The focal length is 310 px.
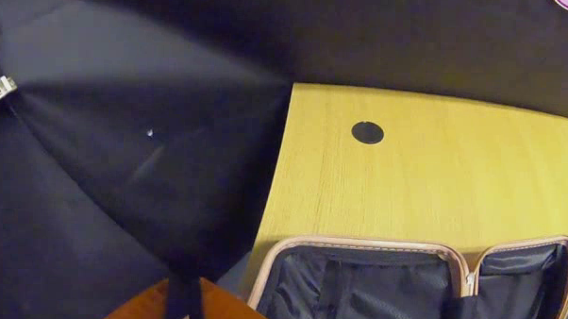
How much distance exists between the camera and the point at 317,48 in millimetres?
460

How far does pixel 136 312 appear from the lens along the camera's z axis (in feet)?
0.290

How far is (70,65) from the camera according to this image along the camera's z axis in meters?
0.348

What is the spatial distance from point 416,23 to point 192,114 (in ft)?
1.424

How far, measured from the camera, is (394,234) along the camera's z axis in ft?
1.226

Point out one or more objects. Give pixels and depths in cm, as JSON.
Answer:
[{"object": "suitcase", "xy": [381, 311], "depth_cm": 27.7}]

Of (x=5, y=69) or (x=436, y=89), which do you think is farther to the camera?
(x=436, y=89)

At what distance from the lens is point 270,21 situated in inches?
15.90

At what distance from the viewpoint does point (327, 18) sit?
1.297 feet

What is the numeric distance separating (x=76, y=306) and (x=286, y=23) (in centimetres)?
66.6

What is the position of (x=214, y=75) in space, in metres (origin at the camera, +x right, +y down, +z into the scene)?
(-0.114, -0.163, 0.498)

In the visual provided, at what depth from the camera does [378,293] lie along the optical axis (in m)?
0.290

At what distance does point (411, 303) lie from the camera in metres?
0.282

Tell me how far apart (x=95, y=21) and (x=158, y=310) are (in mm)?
425

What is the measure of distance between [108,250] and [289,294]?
394 mm

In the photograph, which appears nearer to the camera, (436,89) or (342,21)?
(342,21)

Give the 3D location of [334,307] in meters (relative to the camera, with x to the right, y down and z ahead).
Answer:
(0.064, 0.170, 0.282)
